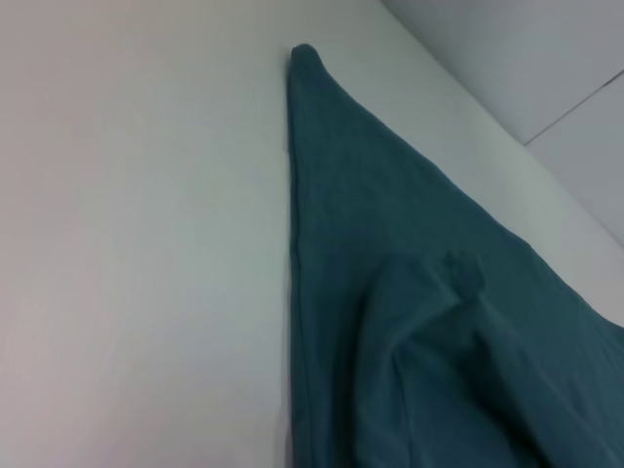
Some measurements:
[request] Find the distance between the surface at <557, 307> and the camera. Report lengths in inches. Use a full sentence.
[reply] From where the picture was taken, the surface at <557, 307> is about 22 inches away.
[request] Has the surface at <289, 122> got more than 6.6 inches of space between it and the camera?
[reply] Yep
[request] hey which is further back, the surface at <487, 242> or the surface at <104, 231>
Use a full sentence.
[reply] Of the surface at <487, 242> and the surface at <104, 231>, the one with the larger depth is the surface at <487, 242>.
